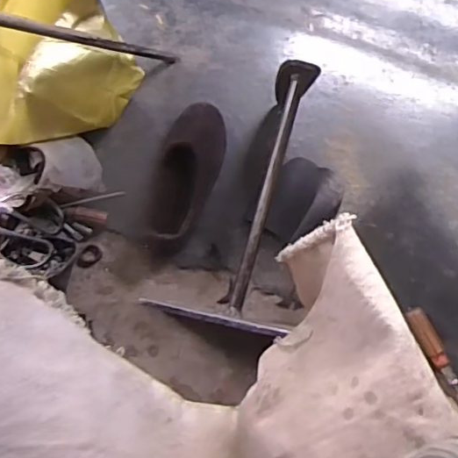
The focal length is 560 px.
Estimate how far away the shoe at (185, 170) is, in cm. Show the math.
Opposite edges: (208, 103), (159, 256)
Physical size across the view ≈ 23.2 cm
Size in the image = √((208 - 159)² + (256 - 103)²) = 161 px
Depth = focal length · physical size / size in the image = 560 · 23.2 / 161 = 80.7 cm
